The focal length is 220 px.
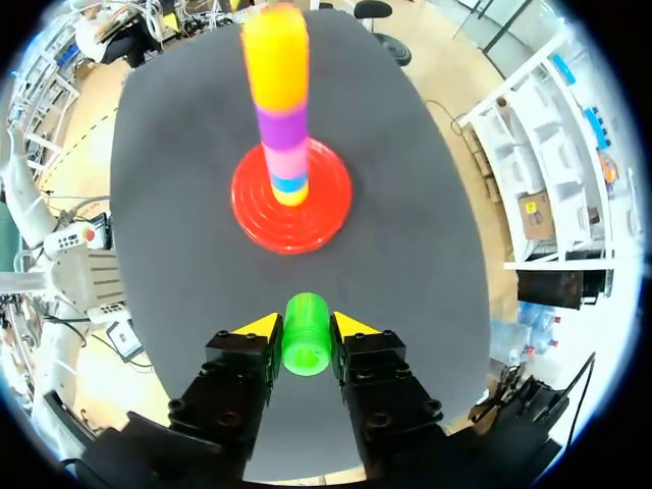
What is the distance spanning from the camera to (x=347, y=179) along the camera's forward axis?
0.291 m

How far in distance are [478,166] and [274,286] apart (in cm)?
158.1

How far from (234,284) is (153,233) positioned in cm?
17.4

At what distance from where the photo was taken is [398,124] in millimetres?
325

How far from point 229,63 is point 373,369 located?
53.3 centimetres

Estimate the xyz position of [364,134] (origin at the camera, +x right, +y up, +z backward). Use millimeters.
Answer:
(83, 170, -320)

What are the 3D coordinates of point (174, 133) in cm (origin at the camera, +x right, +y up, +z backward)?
(-25.9, 19.4, -30.6)

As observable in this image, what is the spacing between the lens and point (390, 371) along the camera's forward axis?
0.066m

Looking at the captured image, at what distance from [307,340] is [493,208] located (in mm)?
1648

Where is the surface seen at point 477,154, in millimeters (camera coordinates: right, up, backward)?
(1147, 590, -1105)

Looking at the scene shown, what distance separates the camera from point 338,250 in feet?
1.002

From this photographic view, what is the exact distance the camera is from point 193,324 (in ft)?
0.933

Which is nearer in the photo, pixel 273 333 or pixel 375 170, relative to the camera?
pixel 273 333

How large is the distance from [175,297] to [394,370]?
0.338 metres

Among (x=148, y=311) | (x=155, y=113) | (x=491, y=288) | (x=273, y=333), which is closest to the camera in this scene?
(x=273, y=333)

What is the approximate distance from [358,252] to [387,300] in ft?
0.287

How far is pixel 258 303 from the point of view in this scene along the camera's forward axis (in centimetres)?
29.4

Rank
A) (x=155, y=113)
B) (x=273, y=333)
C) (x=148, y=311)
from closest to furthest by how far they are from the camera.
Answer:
(x=273, y=333) → (x=148, y=311) → (x=155, y=113)

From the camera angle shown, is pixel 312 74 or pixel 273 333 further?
pixel 312 74

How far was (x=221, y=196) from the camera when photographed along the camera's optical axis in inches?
11.93

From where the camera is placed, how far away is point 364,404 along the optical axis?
5.2 centimetres

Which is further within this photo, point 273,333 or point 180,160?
point 180,160

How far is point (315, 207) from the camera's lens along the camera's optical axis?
28.7 cm
